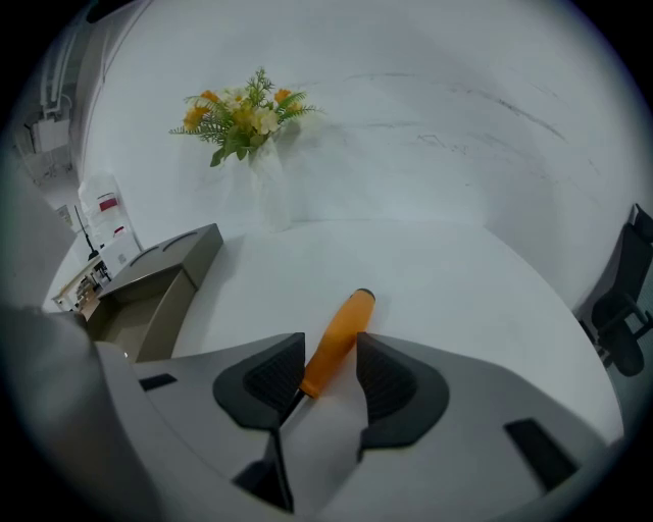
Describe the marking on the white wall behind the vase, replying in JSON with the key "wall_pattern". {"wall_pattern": "grey marble-like veining"}
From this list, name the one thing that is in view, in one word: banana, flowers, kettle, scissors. Flowers
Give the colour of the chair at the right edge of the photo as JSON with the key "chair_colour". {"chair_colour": "black"}
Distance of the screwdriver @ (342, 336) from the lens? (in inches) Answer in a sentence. The screwdriver @ (342, 336) sits about 4.3 inches away.
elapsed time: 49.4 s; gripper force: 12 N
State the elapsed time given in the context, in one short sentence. The elapsed time is 49.4 s.
